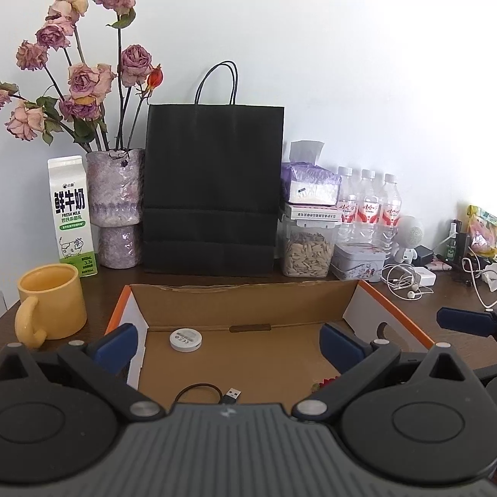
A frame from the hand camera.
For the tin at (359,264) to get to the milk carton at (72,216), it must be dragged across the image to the left.
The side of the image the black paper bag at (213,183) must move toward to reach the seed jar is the right.
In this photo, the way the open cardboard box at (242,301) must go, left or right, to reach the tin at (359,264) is right.
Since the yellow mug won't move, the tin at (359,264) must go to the left in the image to meet it.
